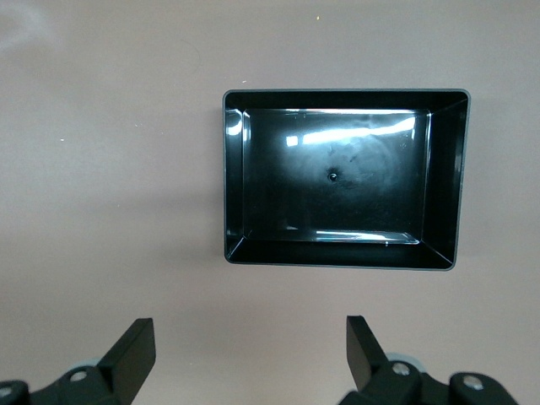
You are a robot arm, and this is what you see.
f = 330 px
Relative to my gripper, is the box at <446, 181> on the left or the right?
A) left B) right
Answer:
B
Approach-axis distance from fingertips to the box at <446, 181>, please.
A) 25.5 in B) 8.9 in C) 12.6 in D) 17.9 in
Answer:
C
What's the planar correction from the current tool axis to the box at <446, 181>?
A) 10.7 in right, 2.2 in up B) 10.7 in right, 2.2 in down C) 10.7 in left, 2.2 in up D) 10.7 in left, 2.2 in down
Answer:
A
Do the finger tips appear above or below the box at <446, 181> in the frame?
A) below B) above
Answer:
A
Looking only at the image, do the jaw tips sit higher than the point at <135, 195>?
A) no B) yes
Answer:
A
